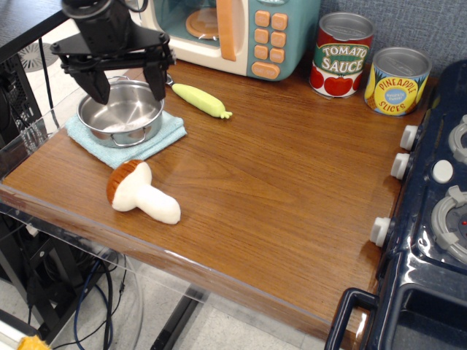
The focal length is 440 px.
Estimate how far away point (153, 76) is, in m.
0.38
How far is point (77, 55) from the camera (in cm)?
38.1
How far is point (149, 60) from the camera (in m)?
0.37
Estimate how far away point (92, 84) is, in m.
0.40
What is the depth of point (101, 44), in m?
0.36
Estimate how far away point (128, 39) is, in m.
0.37
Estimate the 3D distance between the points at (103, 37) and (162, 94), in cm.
7.7
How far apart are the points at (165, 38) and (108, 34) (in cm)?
4.6
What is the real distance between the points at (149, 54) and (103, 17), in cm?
5.2
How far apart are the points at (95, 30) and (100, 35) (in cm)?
0.5
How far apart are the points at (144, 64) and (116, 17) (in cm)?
4.4
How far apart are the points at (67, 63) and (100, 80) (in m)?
0.03
